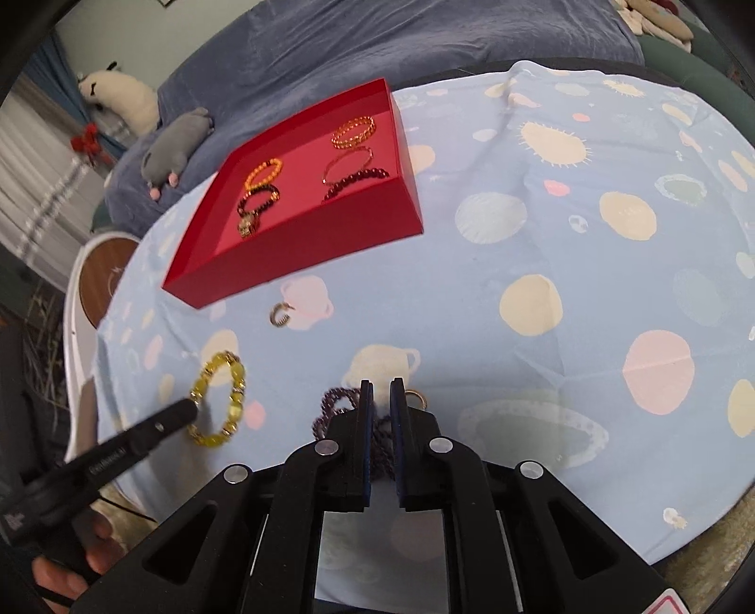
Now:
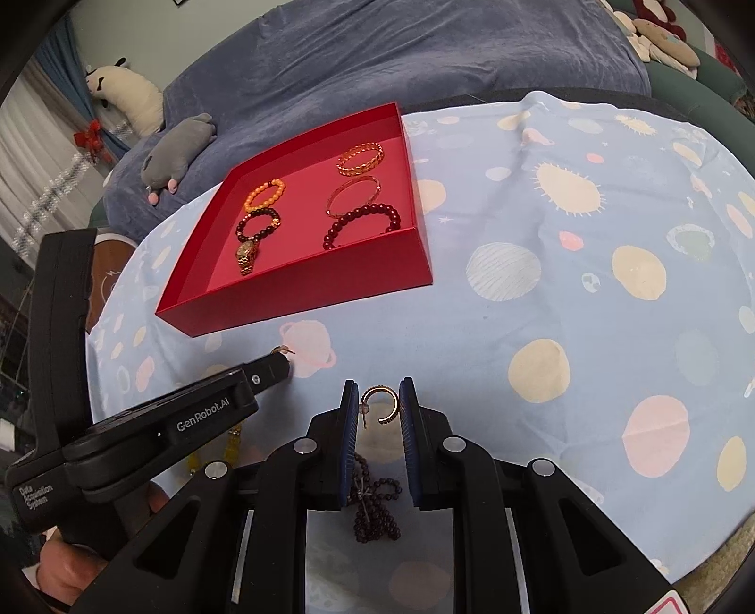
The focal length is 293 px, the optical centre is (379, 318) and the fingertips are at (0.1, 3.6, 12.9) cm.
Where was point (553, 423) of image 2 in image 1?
[548, 356]
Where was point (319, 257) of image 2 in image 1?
[315, 210]
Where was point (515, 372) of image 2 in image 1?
[506, 308]
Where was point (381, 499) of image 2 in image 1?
[384, 437]
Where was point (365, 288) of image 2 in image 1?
[360, 242]
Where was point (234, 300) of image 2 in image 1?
[238, 266]
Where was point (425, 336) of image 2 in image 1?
[418, 281]
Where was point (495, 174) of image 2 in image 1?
[482, 135]
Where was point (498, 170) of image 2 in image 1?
[484, 131]
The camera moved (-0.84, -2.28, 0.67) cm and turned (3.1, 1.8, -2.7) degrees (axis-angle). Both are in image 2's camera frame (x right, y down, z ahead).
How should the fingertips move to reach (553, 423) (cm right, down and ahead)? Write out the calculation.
Match in image 1: (548, 356)
Lens distortion: too large to triangulate
Estimated depth ≈ 11.9 cm
Right of the camera ≈ 8.6 cm
Down from the camera ≈ 5.2 cm
From the fingertips = (right, down, depth) − fingertips = (8.6, 5.2, 11.9) − (0.1, 3.6, 12.9) = (8.5, 1.6, -1.0) cm
Between the fingers? no
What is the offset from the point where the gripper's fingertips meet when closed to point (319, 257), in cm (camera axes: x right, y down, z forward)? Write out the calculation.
Match in image 1: (315, 210)
Lens distortion: too large to triangulate
Estimated depth ≈ 16.0 cm
Right of the camera = (x − centre x) × depth / focal length = (319 − 379) × 16.0 / 293 = -3.3 cm
Down from the camera = (y − centre y) × depth / focal length = (257 − 318) × 16.0 / 293 = -3.3 cm
From the fingertips = (right, down, depth) − fingertips = (-3.3, -3.3, 16.0) − (0.1, 3.6, 12.9) = (-3.4, -6.9, 3.1) cm
Between the fingers? no
